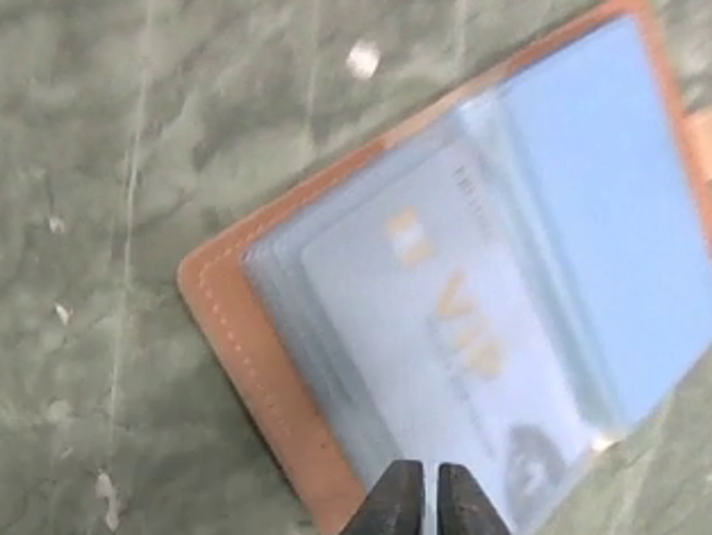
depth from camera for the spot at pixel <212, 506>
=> Estimated at 17.5 cm.
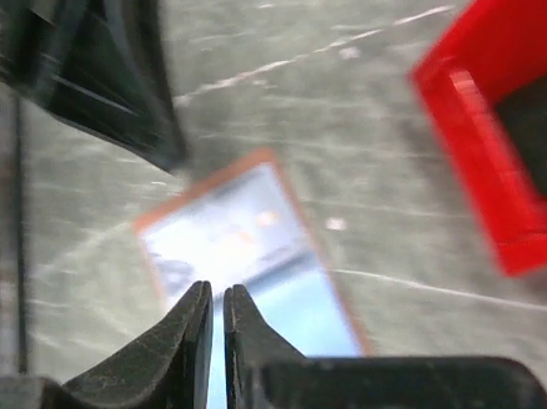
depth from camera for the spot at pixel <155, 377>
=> Estimated at 7.7 cm.
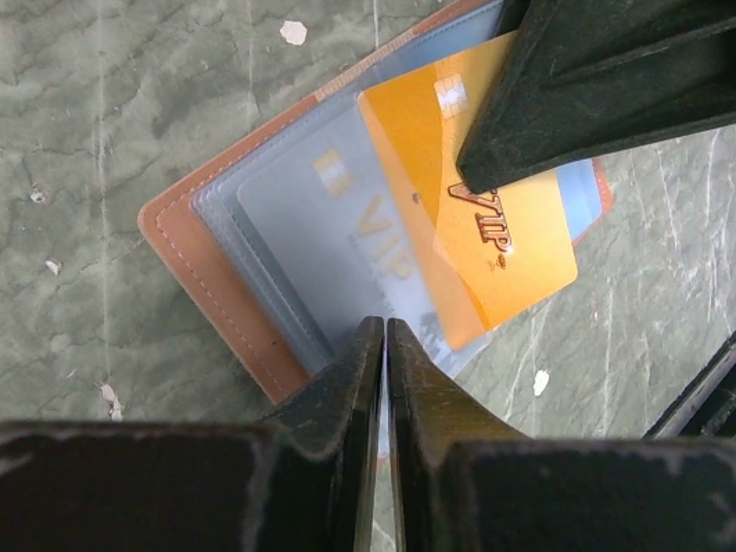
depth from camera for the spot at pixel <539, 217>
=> Estimated at 17.1 cm.
